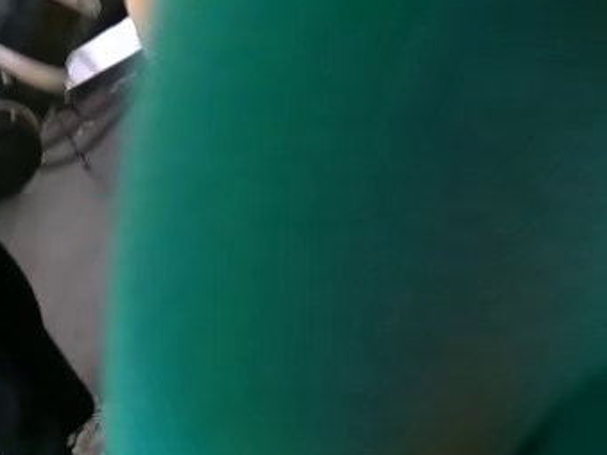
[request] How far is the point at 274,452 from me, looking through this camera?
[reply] about 62 mm
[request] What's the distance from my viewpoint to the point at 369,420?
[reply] about 65 mm
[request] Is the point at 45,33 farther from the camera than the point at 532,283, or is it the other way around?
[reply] the point at 45,33
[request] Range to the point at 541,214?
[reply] about 65 mm
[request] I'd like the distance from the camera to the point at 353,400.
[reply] about 63 mm
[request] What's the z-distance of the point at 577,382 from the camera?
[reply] about 75 mm
